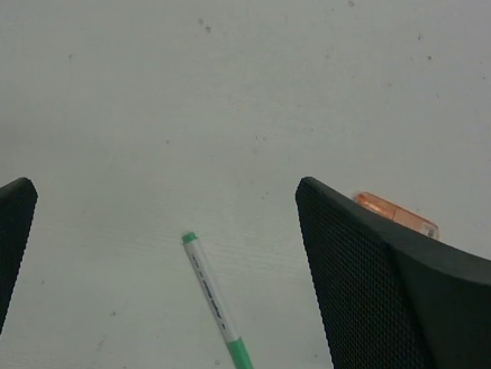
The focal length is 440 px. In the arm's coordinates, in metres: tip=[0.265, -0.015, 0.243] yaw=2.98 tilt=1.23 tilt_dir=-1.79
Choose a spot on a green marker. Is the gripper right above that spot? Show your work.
Green marker: pixel (238, 352)
Where the gripper would land: (122, 271)
Gap right in the picture ≈ 0.096 m
Gap up in the picture ≈ -0.062 m
Picture right, in the arm's axes = (cos(yaw), sin(yaw)) = (cos(2.98), sin(2.98)) = (-0.987, 0.161)
Picture up, in the arm's axes = (-sin(yaw), cos(yaw)) = (-0.161, -0.987)
Move = gap right * picture right + gap up * picture up = 0.096 * (-0.987, 0.161) + (-0.062) * (-0.161, -0.987) = (-0.085, 0.077) m
Target = tip + move = (0.265, -0.015) + (-0.085, 0.077) = (0.180, 0.062) m
Distance to move = sqrt((-0.085)^2 + 0.077^2) = 0.115 m
Lined up (within 0.02 m)? 0.115 >= 0.02, so no
